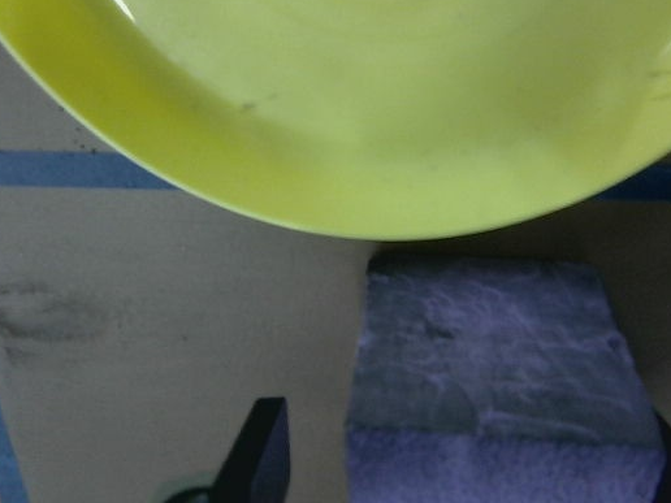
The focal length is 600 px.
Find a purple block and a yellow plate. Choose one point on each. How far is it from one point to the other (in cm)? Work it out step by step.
Purple block: at (498, 391), depth ≈ 11.7 cm
Yellow plate: at (325, 77), depth ≈ 14.1 cm
Offset in the image plane ≈ 7.5 cm
Depth offset = 14.1 − 11.7 = 2.4 cm
Distance = √(offset in the image plane² + depth offset²) = √(7.5² + 2.4²) = 7.9 cm
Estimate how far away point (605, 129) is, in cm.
13.4
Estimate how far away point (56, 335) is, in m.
0.180
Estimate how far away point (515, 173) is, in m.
0.137
